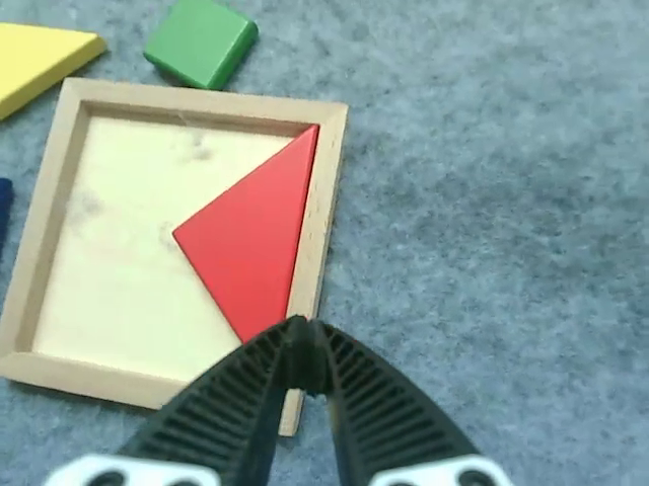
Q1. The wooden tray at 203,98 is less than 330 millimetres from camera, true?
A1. yes

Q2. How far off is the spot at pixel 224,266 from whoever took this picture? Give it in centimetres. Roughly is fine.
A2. 17 centimetres

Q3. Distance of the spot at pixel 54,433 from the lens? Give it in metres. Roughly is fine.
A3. 0.17 metres

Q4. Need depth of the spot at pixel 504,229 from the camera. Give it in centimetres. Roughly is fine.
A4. 16 centimetres

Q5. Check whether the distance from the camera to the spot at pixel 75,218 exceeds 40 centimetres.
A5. no

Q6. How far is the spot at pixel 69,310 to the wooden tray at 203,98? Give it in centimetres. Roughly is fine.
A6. 10 centimetres

